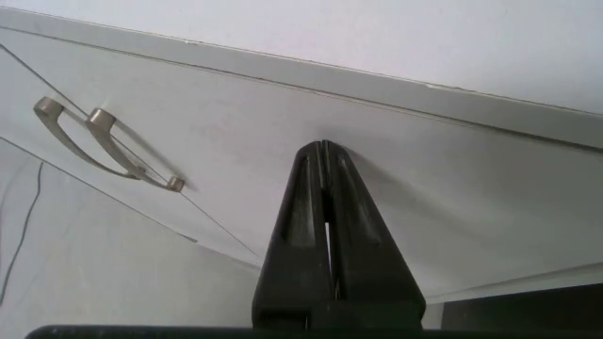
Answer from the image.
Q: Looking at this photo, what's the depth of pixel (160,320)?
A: ~830 millimeters
